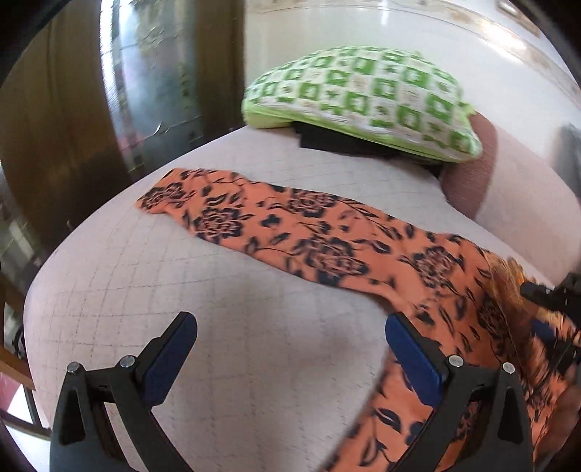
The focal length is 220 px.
How far is the quilted bed cover at (145, 291) from me, looking through this camera? Answer: 7.7 in
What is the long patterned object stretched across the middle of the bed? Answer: It is a piece of cloth with a dark floral print.
please estimate depth for the green-and-white checked pillow at (363, 98) Answer: 11.3 in
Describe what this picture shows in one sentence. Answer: A robot's black grippers are held over a bed with a pale cover, with a floral-patterned cloth lying across it and a pillow near the far edge.
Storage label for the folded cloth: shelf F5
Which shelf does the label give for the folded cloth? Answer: The label gives shelf F5.
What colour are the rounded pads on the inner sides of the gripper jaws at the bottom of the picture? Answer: The pads are dark blue.
